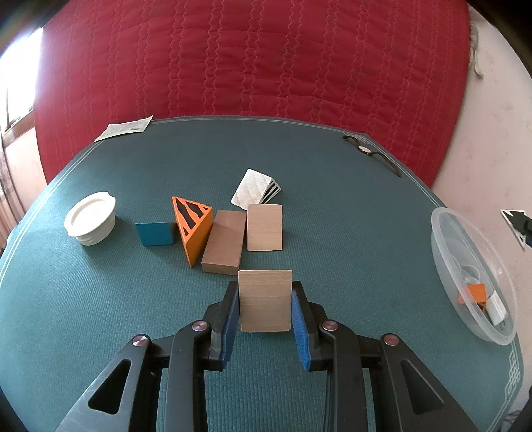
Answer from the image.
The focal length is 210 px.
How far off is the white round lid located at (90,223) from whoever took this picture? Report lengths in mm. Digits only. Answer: 136
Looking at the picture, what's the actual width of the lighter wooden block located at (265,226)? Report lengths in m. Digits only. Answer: 0.030
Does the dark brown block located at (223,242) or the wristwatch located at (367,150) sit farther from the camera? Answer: wristwatch
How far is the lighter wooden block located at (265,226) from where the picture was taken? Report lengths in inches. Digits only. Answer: 6.7
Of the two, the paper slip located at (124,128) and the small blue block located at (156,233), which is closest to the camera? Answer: small blue block
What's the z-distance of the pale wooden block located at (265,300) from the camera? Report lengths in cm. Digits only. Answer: 10.8
